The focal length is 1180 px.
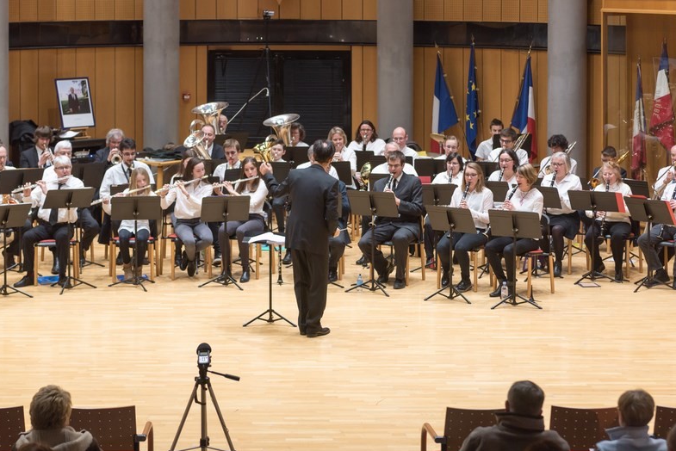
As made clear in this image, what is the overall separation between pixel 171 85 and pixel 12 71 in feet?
8.12

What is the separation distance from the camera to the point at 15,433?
6.15 m

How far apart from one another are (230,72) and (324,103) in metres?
1.67

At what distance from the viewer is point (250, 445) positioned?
772 centimetres

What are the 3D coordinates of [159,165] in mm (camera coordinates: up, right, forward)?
(865, -2576, 16984)

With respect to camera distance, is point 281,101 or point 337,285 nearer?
point 337,285

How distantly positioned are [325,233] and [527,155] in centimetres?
534

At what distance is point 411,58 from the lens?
61.2 feet

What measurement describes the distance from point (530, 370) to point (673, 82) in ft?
20.9

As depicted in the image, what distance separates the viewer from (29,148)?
51.9 feet

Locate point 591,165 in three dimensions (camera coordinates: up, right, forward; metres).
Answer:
(0.84, 3.57, 16.77)

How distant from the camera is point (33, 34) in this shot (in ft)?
60.2

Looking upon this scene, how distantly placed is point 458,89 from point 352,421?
11442 millimetres

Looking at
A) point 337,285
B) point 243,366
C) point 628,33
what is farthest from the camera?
point 628,33

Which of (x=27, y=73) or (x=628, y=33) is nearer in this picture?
(x=628, y=33)

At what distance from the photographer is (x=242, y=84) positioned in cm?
1986

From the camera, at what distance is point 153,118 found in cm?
1864

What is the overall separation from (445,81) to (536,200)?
6.64m

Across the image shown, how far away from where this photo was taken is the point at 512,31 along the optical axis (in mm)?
17989

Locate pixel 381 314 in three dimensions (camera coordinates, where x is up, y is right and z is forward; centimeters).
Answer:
(-86, 42, 1144)

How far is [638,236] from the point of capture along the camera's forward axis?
13136 mm

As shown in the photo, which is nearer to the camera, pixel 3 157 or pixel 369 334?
pixel 369 334

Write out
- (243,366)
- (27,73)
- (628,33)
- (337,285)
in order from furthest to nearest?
(27,73) > (628,33) > (337,285) > (243,366)
